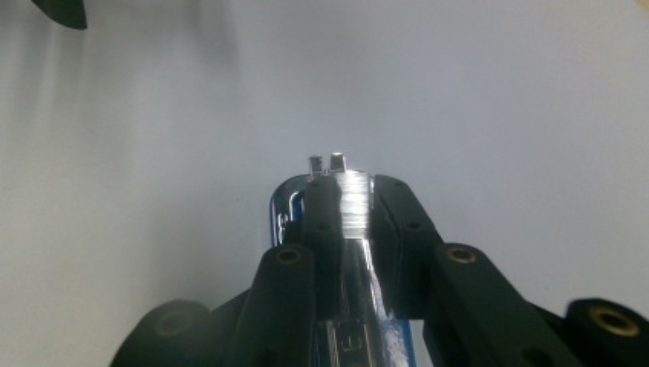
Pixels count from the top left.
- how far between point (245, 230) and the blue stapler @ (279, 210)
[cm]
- 2.7 cm
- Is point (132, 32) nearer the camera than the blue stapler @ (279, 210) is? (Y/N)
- N
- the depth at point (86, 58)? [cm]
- 21.8 cm
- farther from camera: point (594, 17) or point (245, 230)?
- point (594, 17)
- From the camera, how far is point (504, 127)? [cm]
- 19.1 cm
